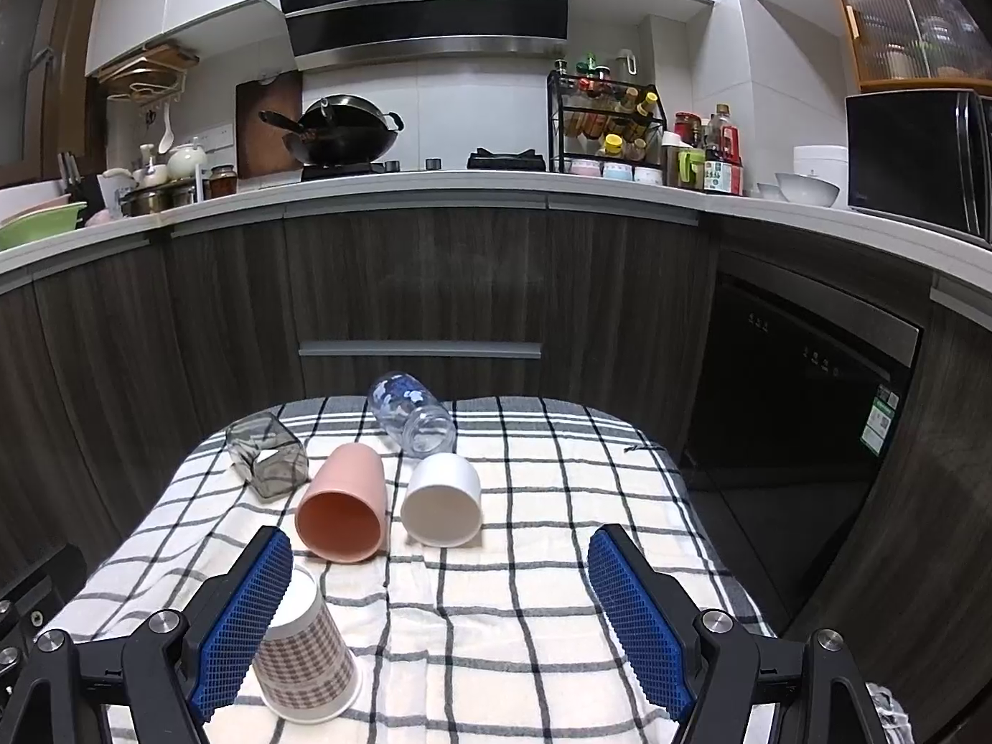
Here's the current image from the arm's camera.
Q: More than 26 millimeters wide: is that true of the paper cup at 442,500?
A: Yep.
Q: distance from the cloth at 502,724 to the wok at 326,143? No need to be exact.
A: About 1212 millimeters.
